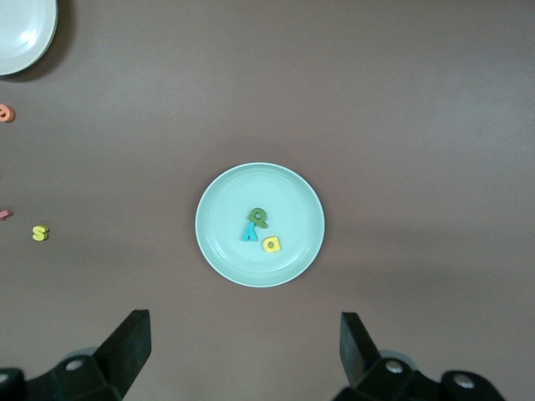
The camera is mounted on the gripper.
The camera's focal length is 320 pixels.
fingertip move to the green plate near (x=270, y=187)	Right 0.02 metres, up 0.04 metres, forward 0.35 metres
